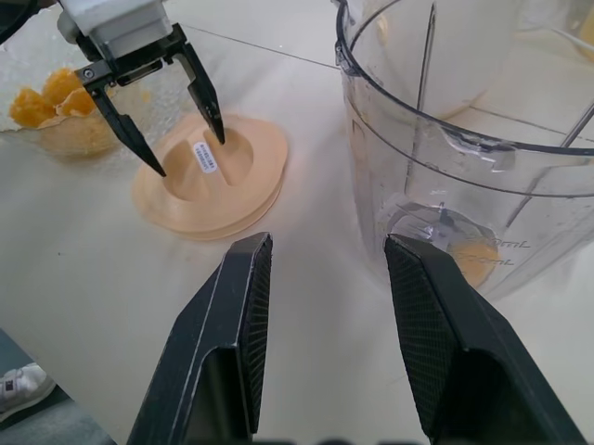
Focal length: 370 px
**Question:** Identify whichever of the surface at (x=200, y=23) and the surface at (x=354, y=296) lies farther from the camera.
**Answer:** the surface at (x=200, y=23)

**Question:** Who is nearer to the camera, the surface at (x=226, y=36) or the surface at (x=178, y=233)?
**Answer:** the surface at (x=178, y=233)

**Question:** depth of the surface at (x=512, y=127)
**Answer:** around 0.304 m

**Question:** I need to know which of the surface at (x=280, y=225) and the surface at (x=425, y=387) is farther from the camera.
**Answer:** the surface at (x=280, y=225)

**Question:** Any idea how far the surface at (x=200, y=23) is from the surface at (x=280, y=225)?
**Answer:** around 0.332 m

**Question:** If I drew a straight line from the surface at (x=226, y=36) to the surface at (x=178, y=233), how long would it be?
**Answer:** around 0.278 m

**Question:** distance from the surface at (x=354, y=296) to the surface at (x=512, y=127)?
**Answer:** around 0.200 m

